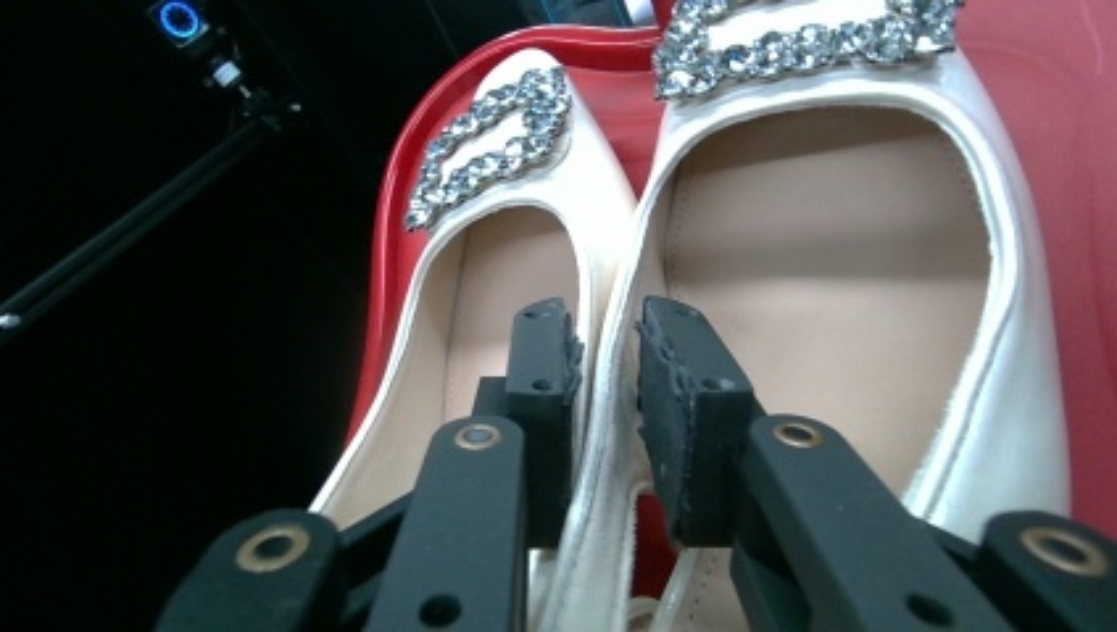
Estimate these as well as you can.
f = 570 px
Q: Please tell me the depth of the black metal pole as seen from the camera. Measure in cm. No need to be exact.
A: 83 cm
